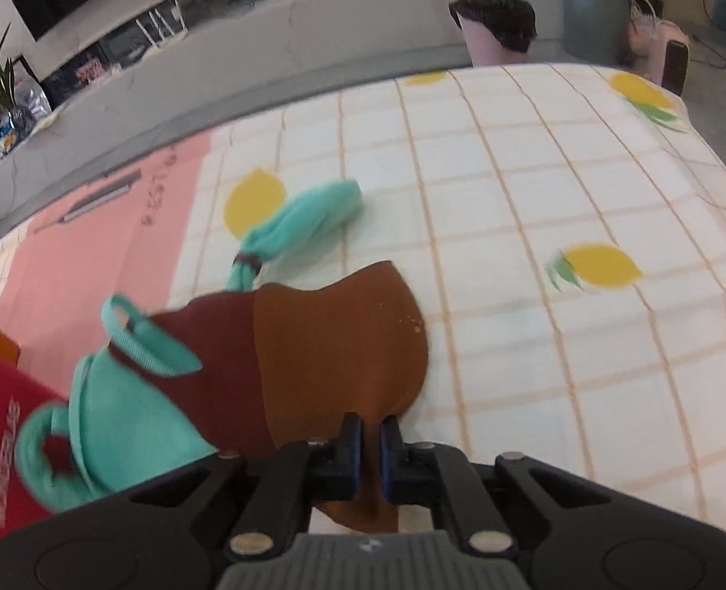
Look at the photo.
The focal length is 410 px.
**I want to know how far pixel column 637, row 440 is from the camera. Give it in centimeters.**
13.1 cm

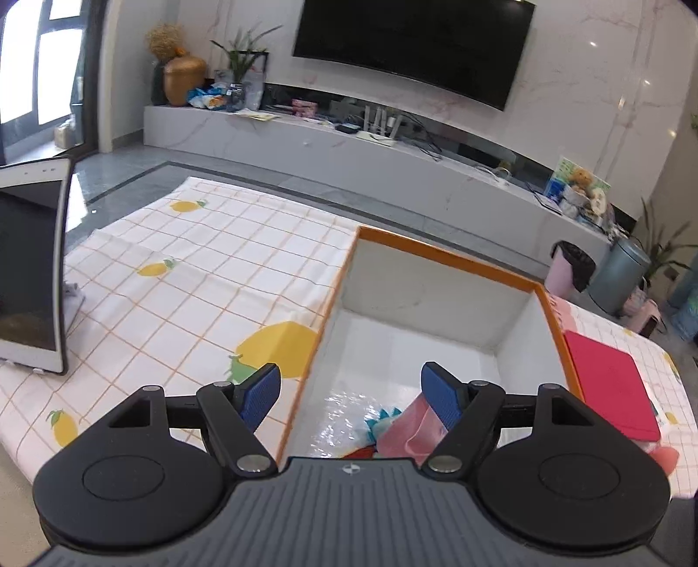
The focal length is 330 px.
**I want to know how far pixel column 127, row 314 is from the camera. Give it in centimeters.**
29.8 cm

